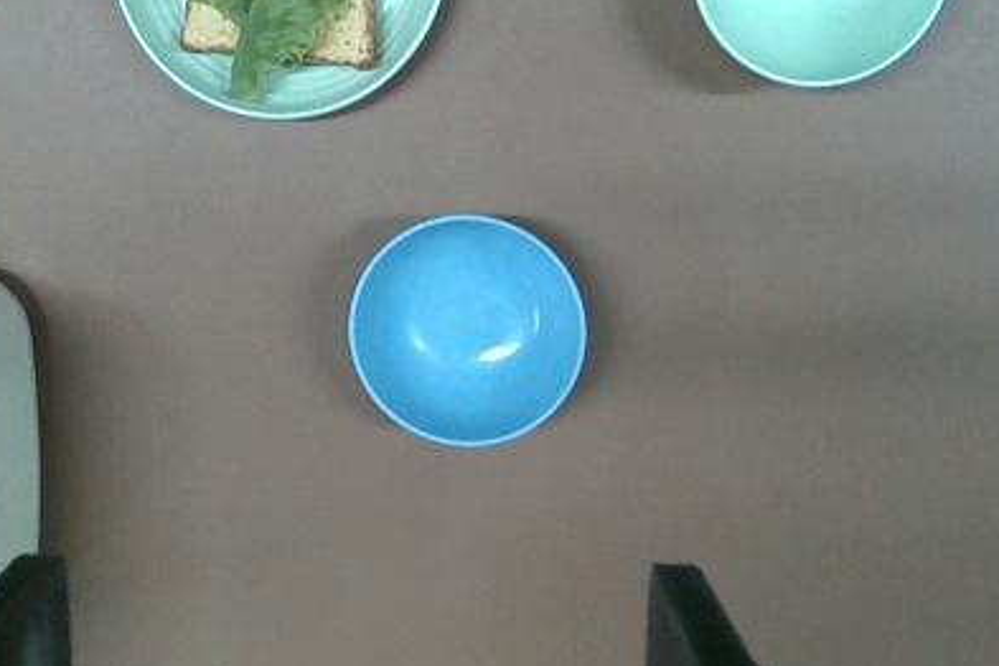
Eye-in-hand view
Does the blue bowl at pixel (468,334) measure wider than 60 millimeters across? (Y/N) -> Y
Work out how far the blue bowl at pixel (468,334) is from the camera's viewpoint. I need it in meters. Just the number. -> 0.612
